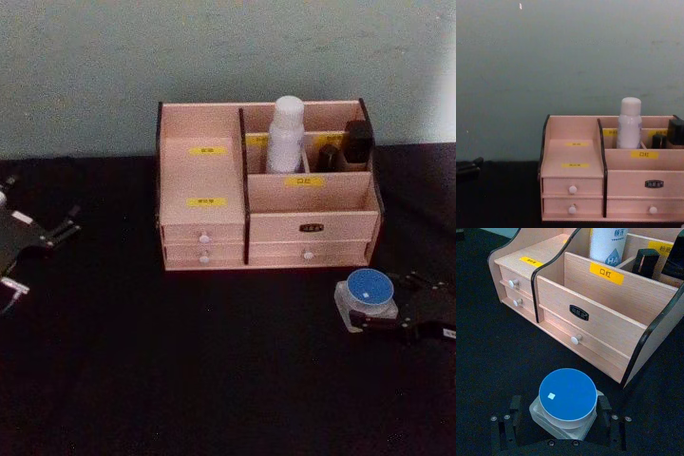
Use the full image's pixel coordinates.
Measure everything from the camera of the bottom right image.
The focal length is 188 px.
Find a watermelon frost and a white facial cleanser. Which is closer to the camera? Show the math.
Watermelon frost: at (567, 401), depth: about 16.3 cm
White facial cleanser: at (609, 242), depth: about 23.0 cm
Compare the depths: 16.3 < 23.0
Answer: watermelon frost
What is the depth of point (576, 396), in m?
0.17
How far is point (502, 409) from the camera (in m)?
0.23
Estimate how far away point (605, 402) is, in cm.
16.7
